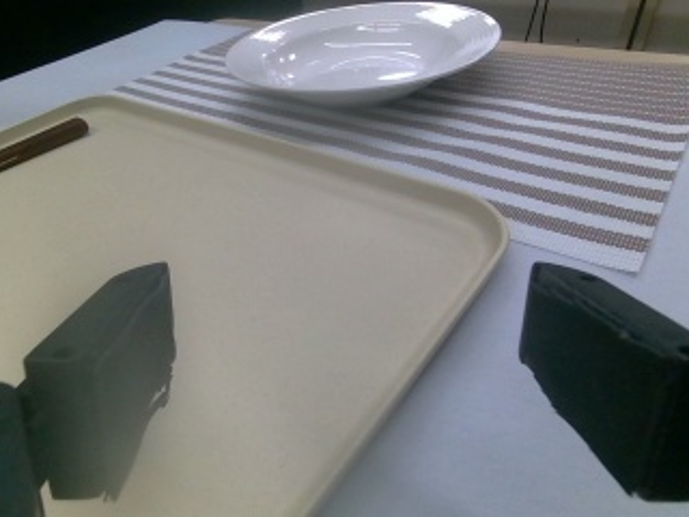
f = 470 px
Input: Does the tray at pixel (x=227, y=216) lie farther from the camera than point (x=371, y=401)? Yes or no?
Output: Yes
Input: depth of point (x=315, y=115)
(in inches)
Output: 13.7
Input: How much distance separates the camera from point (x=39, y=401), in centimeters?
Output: 6.2
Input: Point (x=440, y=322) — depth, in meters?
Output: 0.182
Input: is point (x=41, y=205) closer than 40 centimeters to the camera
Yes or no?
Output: Yes
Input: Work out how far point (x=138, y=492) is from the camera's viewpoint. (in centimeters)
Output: 13.8
